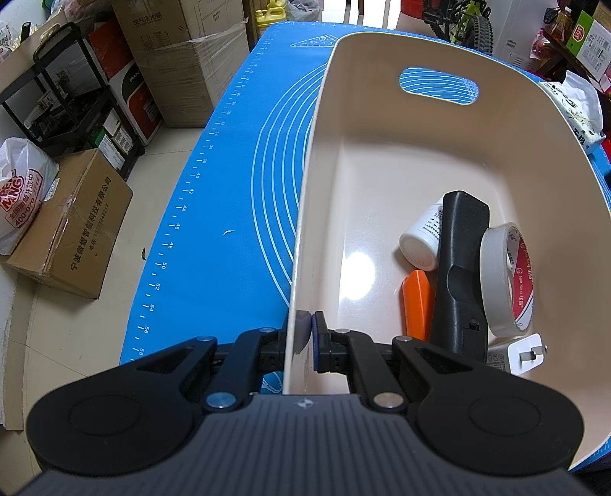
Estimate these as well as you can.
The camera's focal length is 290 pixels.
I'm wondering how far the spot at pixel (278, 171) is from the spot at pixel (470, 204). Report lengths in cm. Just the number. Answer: 17.3
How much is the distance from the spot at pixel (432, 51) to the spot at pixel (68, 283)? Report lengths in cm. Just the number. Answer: 87.7
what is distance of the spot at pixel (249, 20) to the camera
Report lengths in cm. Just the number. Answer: 88.1
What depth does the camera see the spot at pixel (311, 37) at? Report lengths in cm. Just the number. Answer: 39.1
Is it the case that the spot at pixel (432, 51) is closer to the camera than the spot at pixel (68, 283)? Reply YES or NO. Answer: YES
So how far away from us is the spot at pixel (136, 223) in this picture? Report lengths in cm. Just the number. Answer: 78.4
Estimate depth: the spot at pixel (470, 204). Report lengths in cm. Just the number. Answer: 17.8
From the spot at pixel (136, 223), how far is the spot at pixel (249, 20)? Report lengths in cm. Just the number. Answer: 92.3
